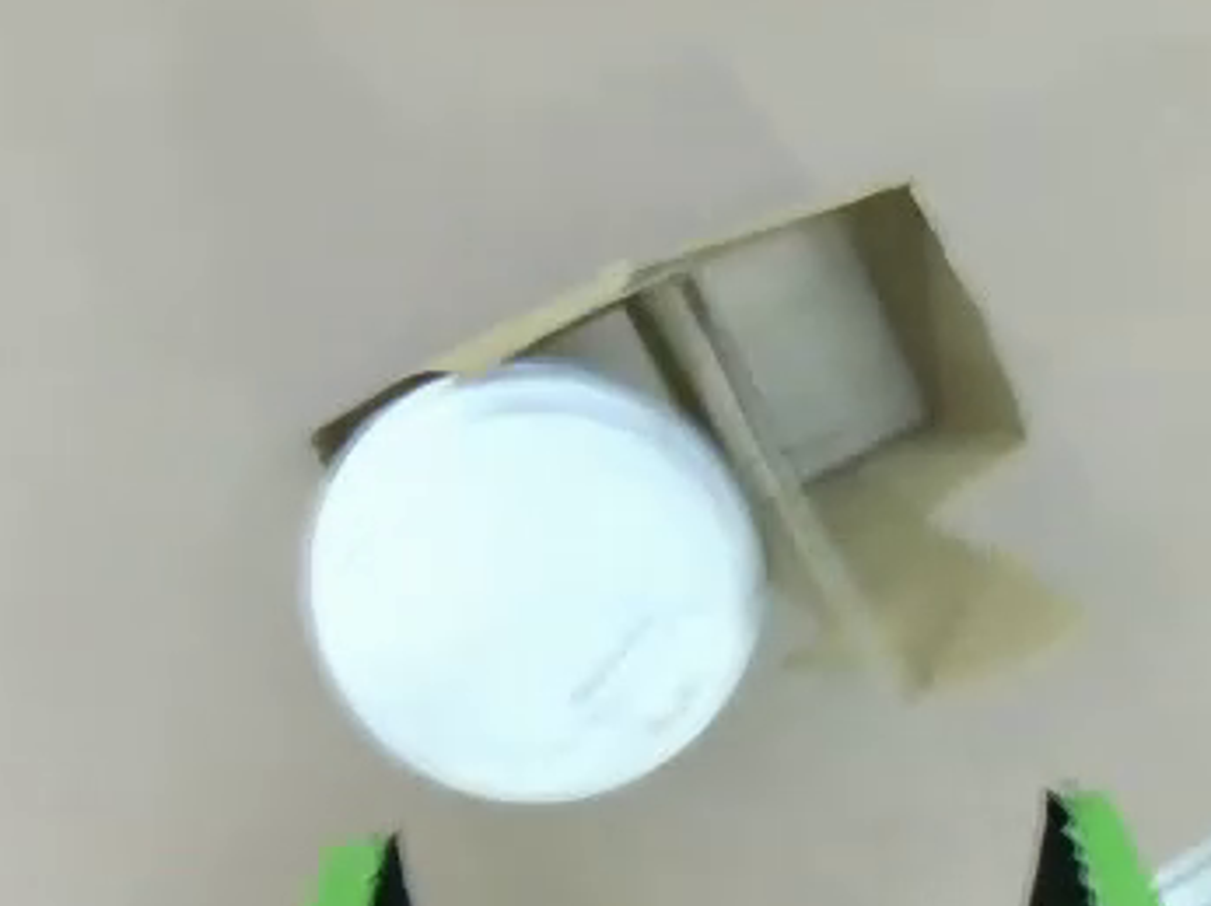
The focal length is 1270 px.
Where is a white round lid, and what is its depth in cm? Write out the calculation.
Pixel: (533, 564)
Opposite edges: (306, 582), (761, 582)
Size in the image = 761 - 306 = 455 px
Physical size ≈ 9.3 cm
Depth = focal length · physical size / size in the image = 1270 · 9.3 / 455 = 26.0 cm
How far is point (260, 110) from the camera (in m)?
0.390
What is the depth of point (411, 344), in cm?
40.7
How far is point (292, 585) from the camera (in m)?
0.413
